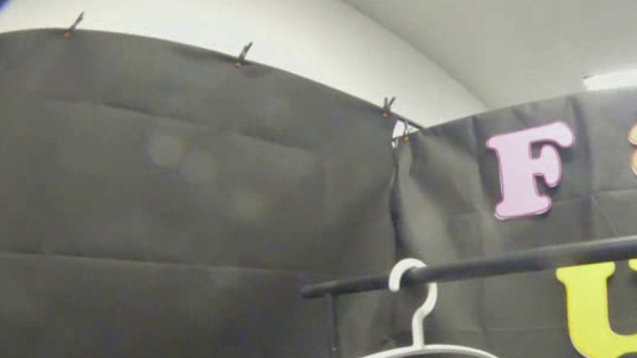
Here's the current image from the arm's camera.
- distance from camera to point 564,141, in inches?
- Somewhere near 38 in.
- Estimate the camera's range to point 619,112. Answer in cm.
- It's roughly 89 cm from the lens.
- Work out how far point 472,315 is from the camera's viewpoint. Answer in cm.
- Close to 89 cm.
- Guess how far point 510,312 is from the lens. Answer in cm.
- Looks like 82 cm.
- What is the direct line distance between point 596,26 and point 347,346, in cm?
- About 255 cm.
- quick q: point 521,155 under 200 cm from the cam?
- Yes.
